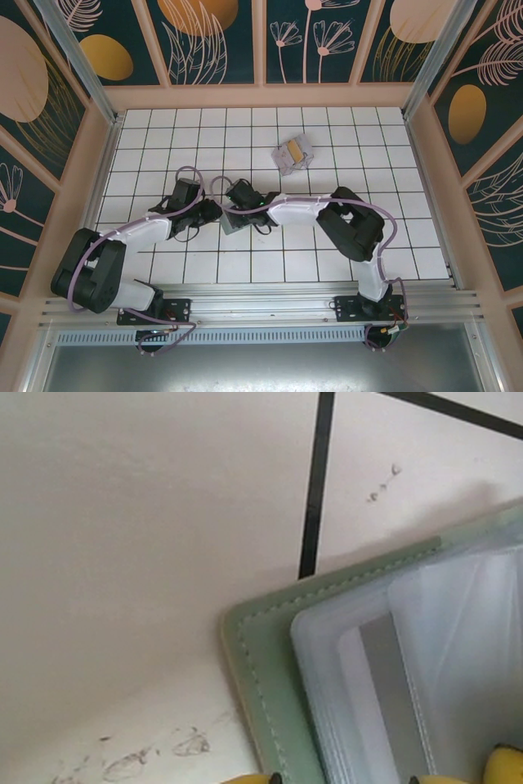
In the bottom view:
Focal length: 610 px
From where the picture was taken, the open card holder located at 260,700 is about 126 millimeters away.
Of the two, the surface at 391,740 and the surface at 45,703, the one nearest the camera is the surface at 45,703.
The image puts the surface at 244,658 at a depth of 124 millimeters.
